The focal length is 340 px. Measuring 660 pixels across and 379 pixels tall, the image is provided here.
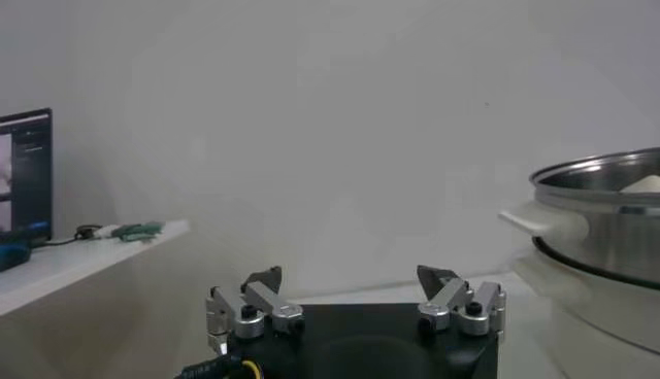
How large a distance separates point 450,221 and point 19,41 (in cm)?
99.2

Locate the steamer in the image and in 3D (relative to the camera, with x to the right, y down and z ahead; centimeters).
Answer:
(608, 222), at (22.7, 2.3, 27.4)

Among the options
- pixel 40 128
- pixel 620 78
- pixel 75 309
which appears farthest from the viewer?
pixel 75 309

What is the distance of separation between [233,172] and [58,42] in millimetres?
473

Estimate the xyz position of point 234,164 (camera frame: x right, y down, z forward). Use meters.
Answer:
(-0.198, -0.064, 0.707)

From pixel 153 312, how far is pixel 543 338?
78.1 centimetres

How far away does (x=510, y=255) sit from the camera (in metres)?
0.666

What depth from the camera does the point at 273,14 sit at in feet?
2.135

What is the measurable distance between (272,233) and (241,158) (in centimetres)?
16.9

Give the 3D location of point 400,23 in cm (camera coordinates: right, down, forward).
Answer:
(13.0, -31.7, 62.4)

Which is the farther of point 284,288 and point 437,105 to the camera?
point 284,288

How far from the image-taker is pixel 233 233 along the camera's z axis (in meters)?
0.733

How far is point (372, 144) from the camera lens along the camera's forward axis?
66.3cm

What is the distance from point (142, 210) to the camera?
2.475ft

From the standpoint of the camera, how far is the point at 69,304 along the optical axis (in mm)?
818

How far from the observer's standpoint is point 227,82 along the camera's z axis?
68.2 cm

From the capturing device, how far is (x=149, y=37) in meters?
0.691

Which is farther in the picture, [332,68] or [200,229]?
[200,229]
